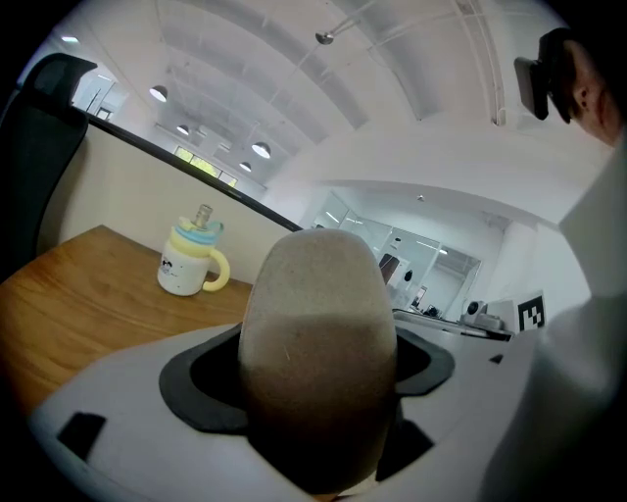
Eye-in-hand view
**Can you tell how far point (305, 205) is from the camera, in m?**
~3.25 metres

**Please compute the straight-line distance between point (365, 117) and point (420, 256). Measure in m.**
~3.16 metres

**Point (284, 328) is how far from the camera, in m?**
~0.06 metres

**Need depth of point (346, 177) from the camera. Measure in m.**
~2.33 metres

**Can you tell how far point (420, 256) is from the camera, in m?**
~2.78 metres

**Find the distance between point (365, 117) and the camera. Measure in m.**
~2.36 metres

